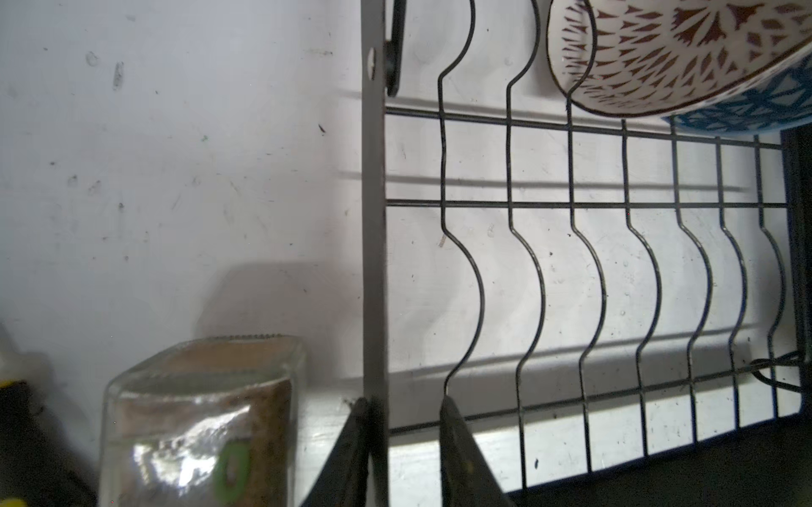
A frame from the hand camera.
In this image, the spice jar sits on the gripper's left.
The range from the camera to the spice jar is three inches.
